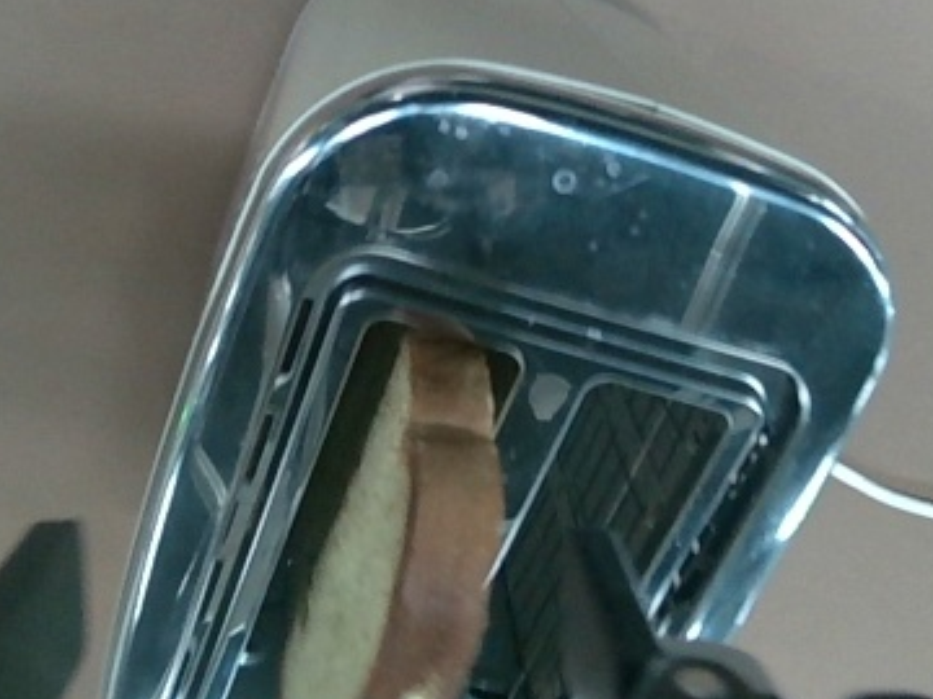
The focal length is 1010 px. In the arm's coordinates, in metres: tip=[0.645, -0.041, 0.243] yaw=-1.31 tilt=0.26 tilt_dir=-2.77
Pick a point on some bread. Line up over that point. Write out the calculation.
Bread: at (400, 588)
Where the gripper would land: (337, 366)
Gap right in the picture ≈ 0.011 m
Gap up in the picture ≈ -0.012 m
Picture right, in the arm's axes = (cos(yaw), sin(yaw)) = (cos(-1.31), sin(-1.31)) = (0.258, -0.966)
Picture up, in the arm's axes = (-sin(yaw), cos(yaw)) = (0.966, 0.258)
Move = gap right * picture right + gap up * picture up = 0.011 * (0.258, -0.966) + (-0.012) * (0.966, 0.258) = (-0.009, -0.014) m
New position = tip + move = (0.645, -0.041) + (-0.009, -0.014) = (0.636, -0.055) m
Distance to move = sqrt((-0.009)^2 + (-0.014)^2) = 0.017 m
Lined up before the move (within 0.02 m)? 0.017 < 0.02, so yes
